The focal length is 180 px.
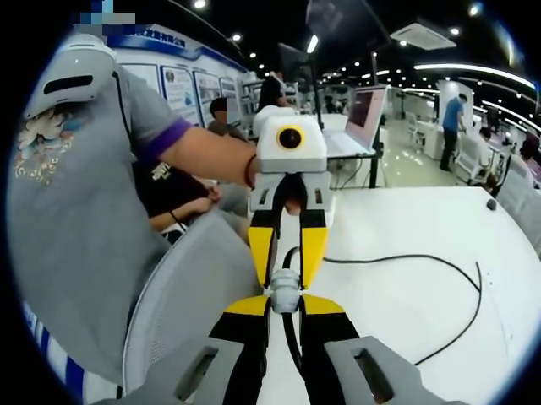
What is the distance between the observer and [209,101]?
7.091 ft

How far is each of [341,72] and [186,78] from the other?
4712 millimetres

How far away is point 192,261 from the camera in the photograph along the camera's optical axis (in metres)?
0.266

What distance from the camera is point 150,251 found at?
24.0 centimetres

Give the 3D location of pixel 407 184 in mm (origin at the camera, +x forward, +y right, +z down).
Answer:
(2137, 1887, -390)

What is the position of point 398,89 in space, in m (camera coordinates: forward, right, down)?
(3.732, 3.799, -3.882)

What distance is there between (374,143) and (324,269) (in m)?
0.525

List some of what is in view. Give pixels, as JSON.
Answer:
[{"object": "small grey-white plastic cable gland", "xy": [286, 288]}]

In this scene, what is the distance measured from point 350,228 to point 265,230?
0.384 m

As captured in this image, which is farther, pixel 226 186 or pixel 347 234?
pixel 226 186

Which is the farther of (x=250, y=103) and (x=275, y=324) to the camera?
(x=250, y=103)

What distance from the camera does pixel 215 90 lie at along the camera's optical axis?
2.338 metres

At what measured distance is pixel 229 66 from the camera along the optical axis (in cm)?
271.2

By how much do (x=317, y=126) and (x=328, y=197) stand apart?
0.077m

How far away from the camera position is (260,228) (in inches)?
5.87

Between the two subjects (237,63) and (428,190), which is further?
(237,63)

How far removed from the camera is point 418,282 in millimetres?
284

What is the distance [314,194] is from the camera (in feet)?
0.585
